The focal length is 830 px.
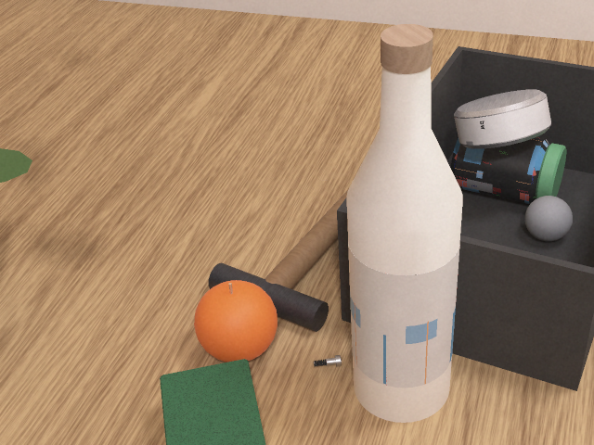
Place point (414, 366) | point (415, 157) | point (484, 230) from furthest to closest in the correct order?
point (484, 230) → point (414, 366) → point (415, 157)

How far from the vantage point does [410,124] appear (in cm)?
49.7

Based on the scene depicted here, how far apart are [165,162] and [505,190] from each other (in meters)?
0.376

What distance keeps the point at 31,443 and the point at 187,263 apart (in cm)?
22.7

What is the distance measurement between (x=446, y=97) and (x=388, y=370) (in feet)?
1.125

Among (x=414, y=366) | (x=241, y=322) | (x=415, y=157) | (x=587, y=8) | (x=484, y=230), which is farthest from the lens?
(x=587, y=8)

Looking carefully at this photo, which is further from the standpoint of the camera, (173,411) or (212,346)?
(212,346)

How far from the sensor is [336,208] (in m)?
0.809

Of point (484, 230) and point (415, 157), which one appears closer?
point (415, 157)

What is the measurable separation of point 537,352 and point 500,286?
0.066m

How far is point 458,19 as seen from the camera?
114.5 centimetres

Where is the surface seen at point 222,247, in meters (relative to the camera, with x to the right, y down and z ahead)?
(-0.073, 0.024, 0.814)

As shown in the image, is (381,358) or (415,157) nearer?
(415,157)

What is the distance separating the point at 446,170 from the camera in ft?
1.723

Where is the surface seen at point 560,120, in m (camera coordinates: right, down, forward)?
(0.267, -0.103, 0.845)

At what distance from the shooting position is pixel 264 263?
2.593 ft

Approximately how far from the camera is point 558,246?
77.7cm

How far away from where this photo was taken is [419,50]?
469 mm

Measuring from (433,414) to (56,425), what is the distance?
0.966 feet

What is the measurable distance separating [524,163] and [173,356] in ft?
1.225

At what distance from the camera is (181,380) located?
2.069 feet

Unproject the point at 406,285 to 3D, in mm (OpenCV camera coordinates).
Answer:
(72, 41, 546)

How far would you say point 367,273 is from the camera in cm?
55.5
